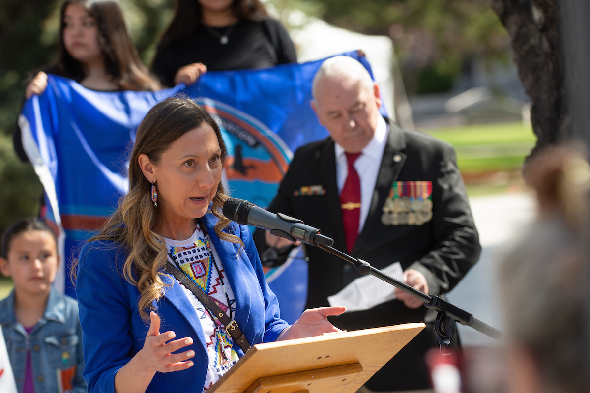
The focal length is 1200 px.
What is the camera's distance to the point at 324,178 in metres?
6.78

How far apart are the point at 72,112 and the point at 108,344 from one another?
4.55 metres

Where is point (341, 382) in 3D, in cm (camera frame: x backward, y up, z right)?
(-381, -59, 15)

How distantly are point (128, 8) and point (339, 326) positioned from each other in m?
11.0

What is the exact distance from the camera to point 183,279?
4.10m

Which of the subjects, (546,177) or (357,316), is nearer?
(546,177)

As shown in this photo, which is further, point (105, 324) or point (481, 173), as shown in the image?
point (481, 173)

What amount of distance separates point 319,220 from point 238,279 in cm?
241

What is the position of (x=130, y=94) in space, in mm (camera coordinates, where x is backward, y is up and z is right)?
(-8430, 723, -1164)

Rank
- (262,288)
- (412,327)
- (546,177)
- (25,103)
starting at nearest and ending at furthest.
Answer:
(546,177) < (412,327) < (262,288) < (25,103)

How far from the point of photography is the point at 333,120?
21.6ft

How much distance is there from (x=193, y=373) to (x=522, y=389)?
253 cm

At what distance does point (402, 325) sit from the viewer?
3.75 metres

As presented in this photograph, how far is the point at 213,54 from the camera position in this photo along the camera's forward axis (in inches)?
350

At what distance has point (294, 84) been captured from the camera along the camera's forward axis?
8750 mm

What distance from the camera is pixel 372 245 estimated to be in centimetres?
634

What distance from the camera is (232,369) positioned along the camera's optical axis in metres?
3.19

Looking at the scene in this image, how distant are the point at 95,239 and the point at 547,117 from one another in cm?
348

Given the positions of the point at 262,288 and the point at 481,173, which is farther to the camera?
the point at 481,173

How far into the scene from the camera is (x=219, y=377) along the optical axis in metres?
4.03

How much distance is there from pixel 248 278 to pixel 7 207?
46.9 feet

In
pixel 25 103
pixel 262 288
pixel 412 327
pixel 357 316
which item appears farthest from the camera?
pixel 25 103

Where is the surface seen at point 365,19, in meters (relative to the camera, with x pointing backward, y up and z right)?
(-31.11, 4.61, 1.82)
